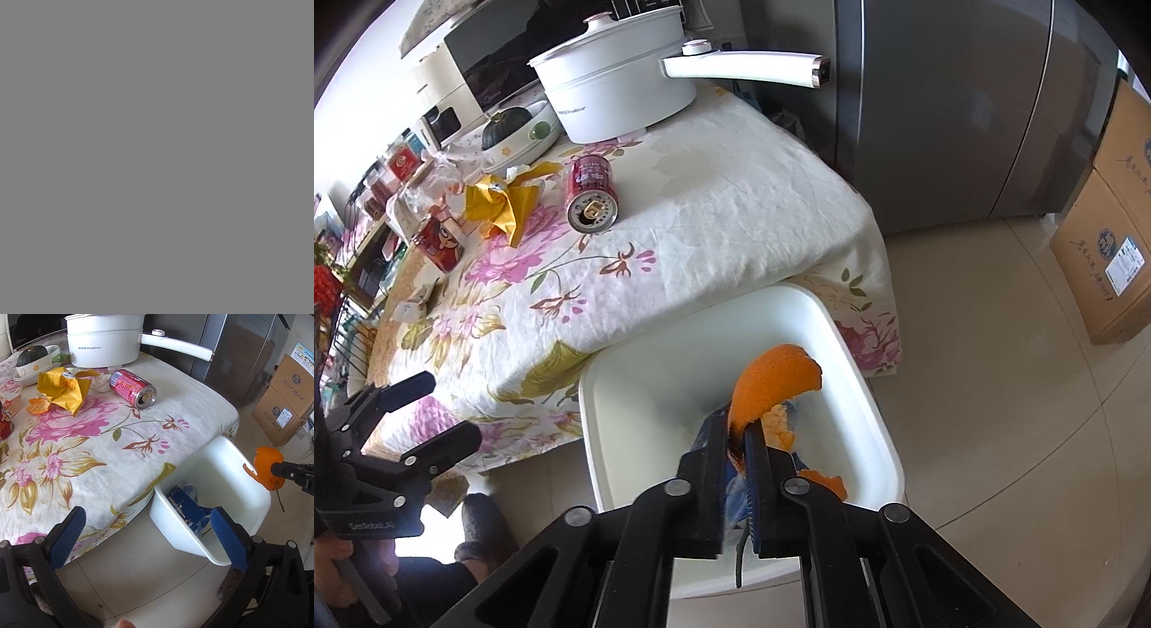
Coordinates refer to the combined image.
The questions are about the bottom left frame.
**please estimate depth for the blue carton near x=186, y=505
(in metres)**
0.386

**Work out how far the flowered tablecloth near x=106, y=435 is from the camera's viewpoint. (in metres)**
0.210

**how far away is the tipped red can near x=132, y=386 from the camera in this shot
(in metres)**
0.212

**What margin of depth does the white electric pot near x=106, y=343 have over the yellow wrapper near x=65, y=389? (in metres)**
0.048

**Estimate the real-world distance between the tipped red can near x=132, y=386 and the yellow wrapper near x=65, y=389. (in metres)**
0.122

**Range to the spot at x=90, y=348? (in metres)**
0.241

